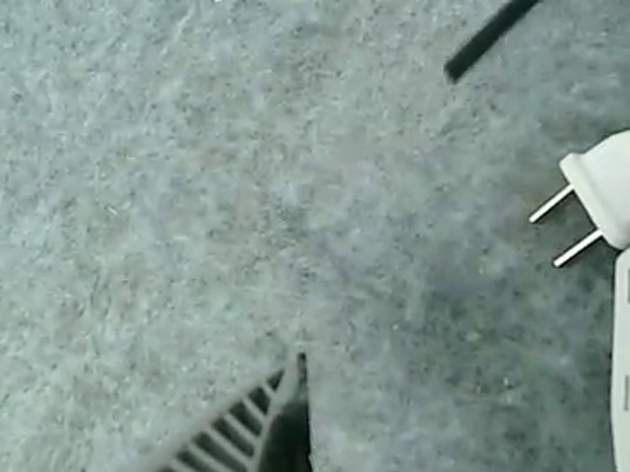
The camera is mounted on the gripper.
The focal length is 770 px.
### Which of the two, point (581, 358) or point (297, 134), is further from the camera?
Point (297, 134).

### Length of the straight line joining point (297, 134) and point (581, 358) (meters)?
0.088 m.

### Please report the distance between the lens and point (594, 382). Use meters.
0.156 m.

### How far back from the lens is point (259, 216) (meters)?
0.195 m.

